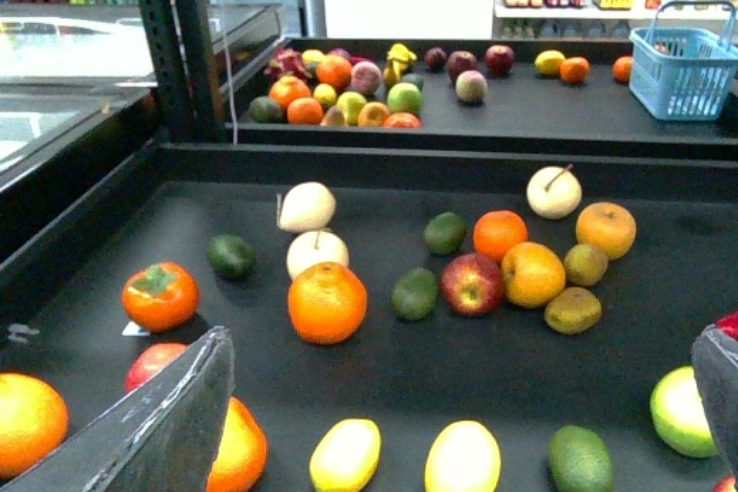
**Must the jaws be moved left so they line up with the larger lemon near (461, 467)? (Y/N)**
N

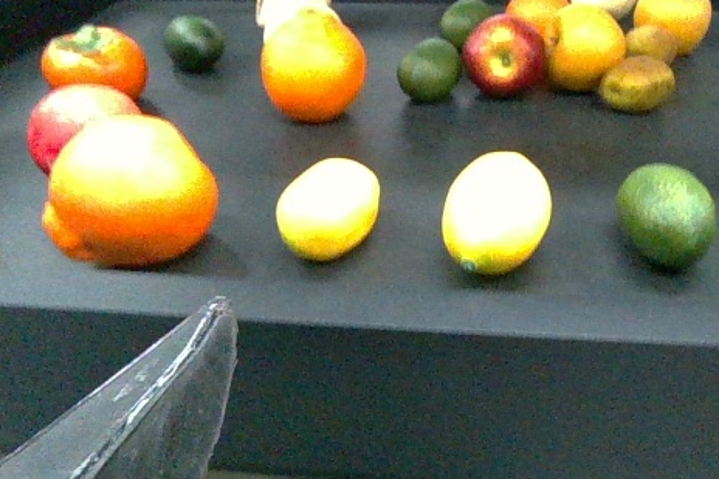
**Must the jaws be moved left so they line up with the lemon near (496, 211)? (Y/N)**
N

